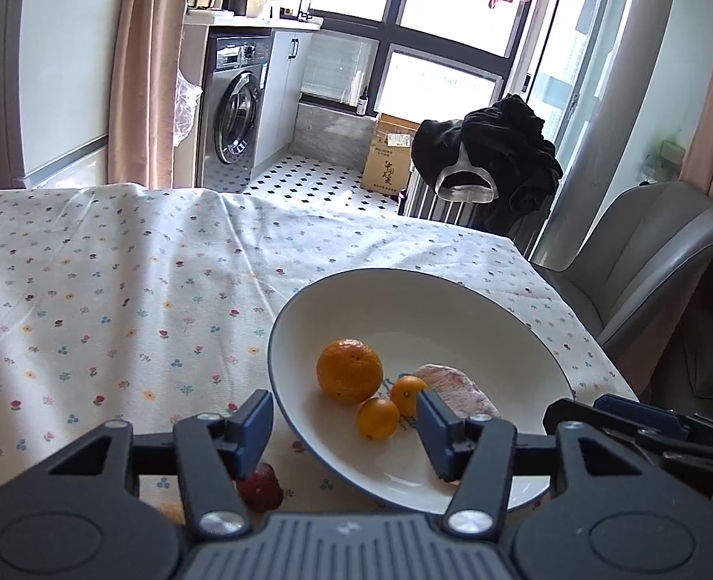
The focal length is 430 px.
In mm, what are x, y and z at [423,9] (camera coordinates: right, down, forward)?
(428, -1740, 2190)

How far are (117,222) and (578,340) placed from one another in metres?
0.48

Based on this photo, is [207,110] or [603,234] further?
[207,110]

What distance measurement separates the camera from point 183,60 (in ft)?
4.20

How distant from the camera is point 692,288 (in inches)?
37.63

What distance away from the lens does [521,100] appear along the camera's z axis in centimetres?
111.6

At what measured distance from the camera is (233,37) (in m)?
1.41

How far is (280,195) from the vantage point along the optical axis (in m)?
2.16

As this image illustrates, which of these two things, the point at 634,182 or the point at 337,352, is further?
the point at 634,182

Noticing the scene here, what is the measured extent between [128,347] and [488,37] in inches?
107.55

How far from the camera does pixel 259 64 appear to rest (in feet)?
5.71

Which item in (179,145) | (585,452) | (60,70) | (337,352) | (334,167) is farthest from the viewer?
(334,167)

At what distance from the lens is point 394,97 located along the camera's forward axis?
2591 mm

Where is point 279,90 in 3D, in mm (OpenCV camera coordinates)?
(-422, -1104, 2141)

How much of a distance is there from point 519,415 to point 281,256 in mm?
245

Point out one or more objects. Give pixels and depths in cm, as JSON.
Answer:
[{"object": "white bowl", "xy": [464, 299], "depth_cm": 33.2}, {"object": "red fruit", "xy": [259, 490], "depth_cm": 18.2}, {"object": "counter", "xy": [220, 16], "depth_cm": 124.0}]

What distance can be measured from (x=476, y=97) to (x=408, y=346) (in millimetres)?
2628

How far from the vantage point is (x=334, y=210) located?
0.49m
